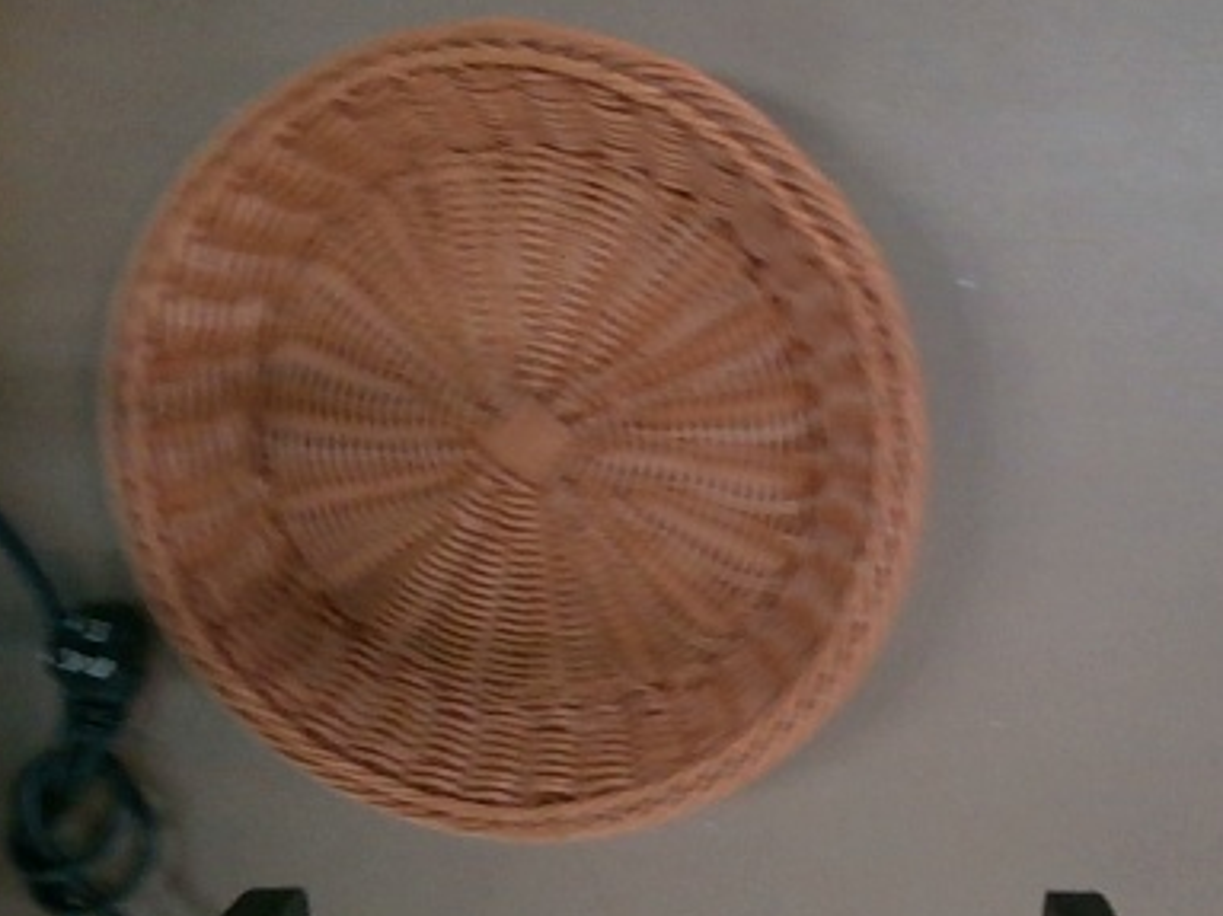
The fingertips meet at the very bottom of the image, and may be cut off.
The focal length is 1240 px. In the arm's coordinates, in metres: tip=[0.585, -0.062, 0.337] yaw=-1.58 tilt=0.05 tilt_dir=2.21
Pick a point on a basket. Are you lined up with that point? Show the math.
Basket: at (515, 429)
Going straight down, the gripper lands at: (777, 486)
Offset right in the image: about -0.100 m
Offset up in the image: about 0.023 m
Image right, in the arm's axes = (cos(yaw), sin(yaw)) = (cos(-1.58), sin(-1.58)) = (-0.009, -1.000)
Image up, in the arm's axes = (-sin(yaw), cos(yaw)) = (1.000, -0.009)
Move = offset right * image right + offset up * image up = -0.100 * (-0.009, -1.000) + 0.023 * (1.000, -0.009) = (0.024, 0.100) m
Target = tip + move = (0.585, -0.062) + (0.024, 0.100) = (0.609, 0.038) m
Length of the move = sqrt(0.024^2 + 0.100^2) = 0.103 m
Lined up (within 0.02 m)? 0.103 >= 0.02, so no
